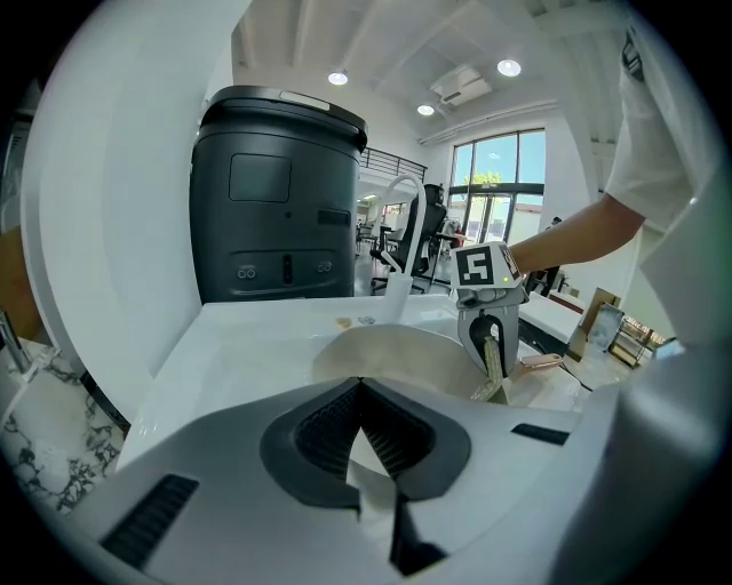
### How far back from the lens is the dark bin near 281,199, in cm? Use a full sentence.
The dark bin near 281,199 appears at a camera distance of 39.7 centimetres.

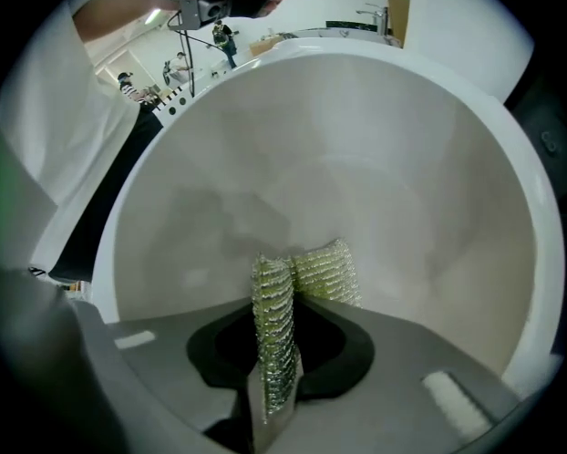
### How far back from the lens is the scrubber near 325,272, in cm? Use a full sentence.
The scrubber near 325,272 appears at a camera distance of 11.1 centimetres.

